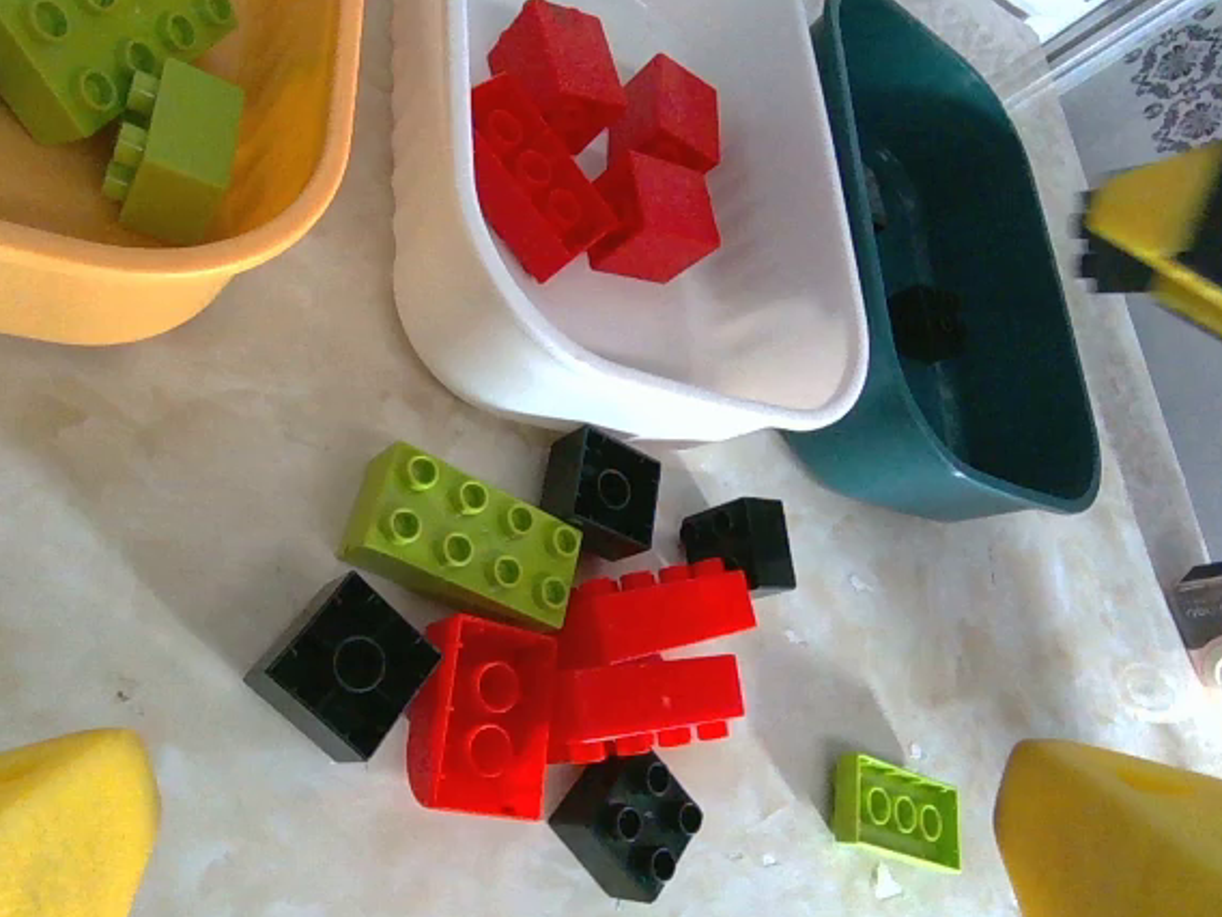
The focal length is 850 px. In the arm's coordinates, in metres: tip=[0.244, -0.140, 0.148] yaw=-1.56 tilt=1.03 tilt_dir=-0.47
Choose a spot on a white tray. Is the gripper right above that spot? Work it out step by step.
White tray: at (743, 345)
Where the gripper would land: (216, 803)
Offset right in the image ≈ 0.164 m
Offset up in the image ≈ 0.169 m
Image right, in the arm's axes = (cos(yaw), sin(yaw)) = (cos(-1.56), sin(-1.56)) = (0.011, -1.000)
Image up, in the arm's axes = (-sin(yaw), cos(yaw)) = (1.000, 0.011)
Move = offset right × image right + offset up × image up = 0.164 × (0.011, -1.000) + 0.169 × (1.000, 0.011) = (0.171, -0.162) m
New position = tip + move = (0.244, -0.140) + (0.171, -0.162) = (0.415, -0.302) m
Distance to move = √(0.171² + (-0.162)²) = 0.236 m
Lined up (within 0.02 m)? 0.236 ≥ 0.02, so no
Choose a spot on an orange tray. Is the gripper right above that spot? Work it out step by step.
Orange tray: at (11, 242)
Where the gripper would land: (216, 803)
Offset right in the image ≈ -0.067 m
Offset up in the image ≈ 0.084 m
Image right, in the arm's axes = (cos(yaw), sin(yaw)) = (cos(-1.56), sin(-1.56)) = (0.011, -1.000)
Image up, in the arm's axes = (-sin(yaw), cos(yaw)) = (1.000, 0.011)
Move = offset right × image right + offset up × image up = -0.067 × (0.011, -1.000) + 0.084 × (1.000, 0.011) = (0.083, 0.068) m
New position = tip + move = (0.244, -0.140) + (0.083, 0.068) = (0.327, -0.072) m
Distance to move = √(0.083² + 0.068²) = 0.107 m
Lined up (within 0.02 m)? 0.107 ≥ 0.02, so no
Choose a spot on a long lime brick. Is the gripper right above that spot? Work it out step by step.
Long lime brick: at (433, 528)
Where the gripper would land: (216, 803)
Offset right in the image ≈ 0.039 m
Offset up in the image ≈ 0.069 m
Image right, in the arm's axes = (cos(yaw), sin(yaw)) = (cos(-1.56), sin(-1.56)) = (0.011, -1.000)
Image up, in the arm's axes = (-sin(yaw), cos(yaw)) = (1.000, 0.011)
Move = offset right × image right + offset up × image up = 0.039 × (0.011, -1.000) + 0.069 × (1.000, 0.011) = (0.069, -0.038) m
New position = tip + move = (0.244, -0.140) + (0.069, -0.038) = (0.313, -0.178) m
Distance to move = √(0.069² + (-0.038)²) = 0.079 m
Lined up (within 0.02 m)? 0.079 ≥ 0.02, so no
